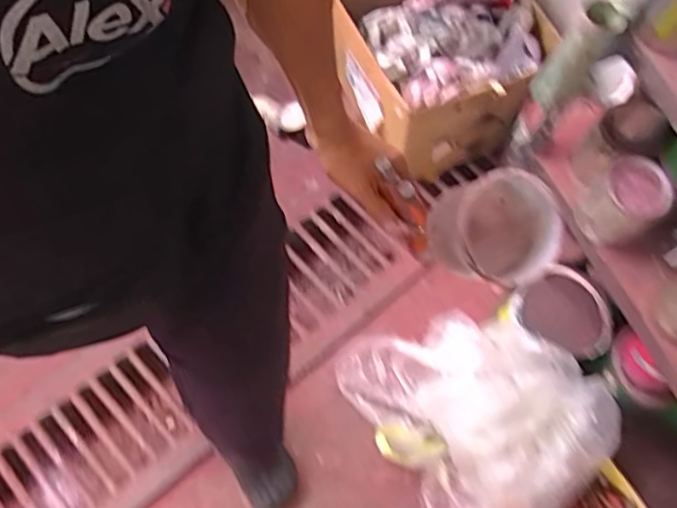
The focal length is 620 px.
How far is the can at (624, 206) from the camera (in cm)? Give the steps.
Endpoints: (587, 240), (661, 167)
Real size ≈ 15.2 cm
Size in the image = √((661 - 587)² + (240 - 167)²) = 104 px
Depth = focal length × real size / size in the image = 620 × 15.2 / 104 = 90.6 cm
